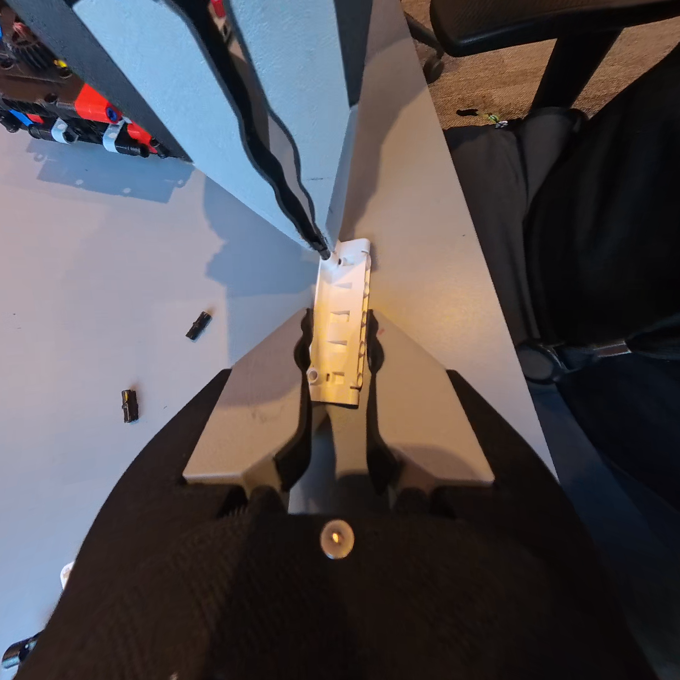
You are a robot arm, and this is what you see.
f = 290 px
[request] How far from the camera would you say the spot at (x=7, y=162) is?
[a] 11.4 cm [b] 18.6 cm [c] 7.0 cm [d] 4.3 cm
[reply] b
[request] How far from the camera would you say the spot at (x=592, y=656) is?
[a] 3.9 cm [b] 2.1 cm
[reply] a
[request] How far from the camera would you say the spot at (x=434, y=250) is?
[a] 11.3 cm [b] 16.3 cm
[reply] b
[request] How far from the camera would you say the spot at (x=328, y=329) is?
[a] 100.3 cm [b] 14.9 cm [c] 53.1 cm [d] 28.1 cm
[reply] b
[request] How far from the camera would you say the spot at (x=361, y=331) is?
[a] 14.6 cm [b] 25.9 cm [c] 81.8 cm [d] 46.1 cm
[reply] a
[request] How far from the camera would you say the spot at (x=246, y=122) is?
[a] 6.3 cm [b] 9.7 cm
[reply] b
